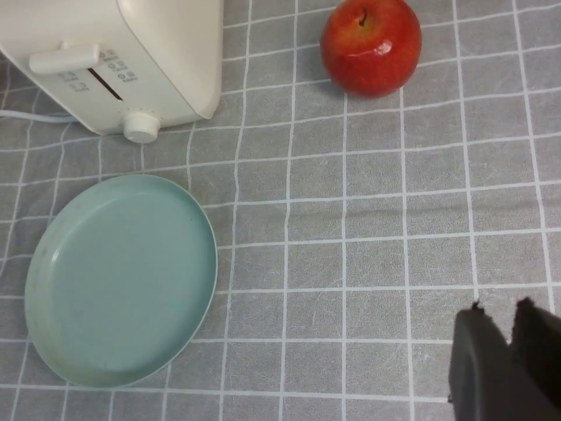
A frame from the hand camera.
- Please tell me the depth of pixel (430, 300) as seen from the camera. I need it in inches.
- 15.2in
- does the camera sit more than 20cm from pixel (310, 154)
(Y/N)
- Y
